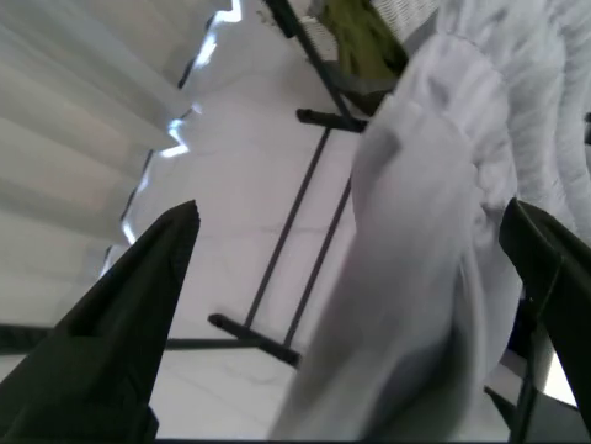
| depth reading for the surface at (92,146) | 134.4 cm |
| more remote of the surface at (283,380) and the surface at (307,79) | the surface at (307,79) |
| the surface at (344,196) range from camera | 119.2 cm |
| direct distance the surface at (216,202)–the surface at (293,300) | 45.6 cm |
